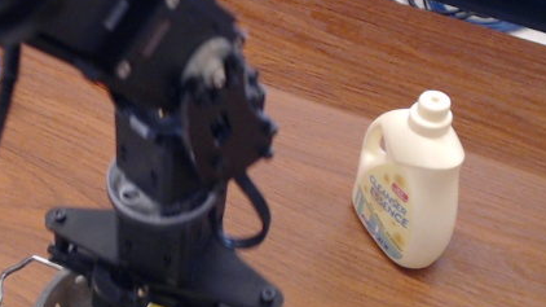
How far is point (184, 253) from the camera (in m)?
0.288
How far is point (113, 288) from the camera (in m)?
0.323
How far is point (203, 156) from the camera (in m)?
0.246
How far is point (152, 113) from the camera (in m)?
0.254
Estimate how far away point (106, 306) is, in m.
0.328
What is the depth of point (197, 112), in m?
0.230
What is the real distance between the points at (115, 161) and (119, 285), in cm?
6.4
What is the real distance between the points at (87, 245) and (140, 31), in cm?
13.6
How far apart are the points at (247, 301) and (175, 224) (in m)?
0.051
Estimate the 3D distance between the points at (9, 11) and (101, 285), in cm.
17.8
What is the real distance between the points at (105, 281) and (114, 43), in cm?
14.3
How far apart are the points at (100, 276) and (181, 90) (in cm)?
12.5
